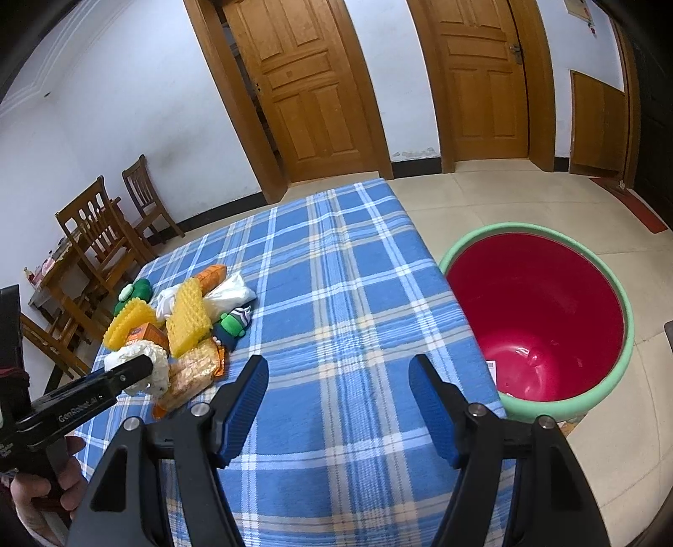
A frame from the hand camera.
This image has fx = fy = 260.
depth to the blue plaid cloth at (336, 261): 28.0 centimeters.
the surface at (193, 212) distance from lens: 200.9 centimeters.
lens-to-surface at (209, 257) distance: 38.9 centimeters.
depth reading for the surface at (478, 390): 14.5 centimeters.
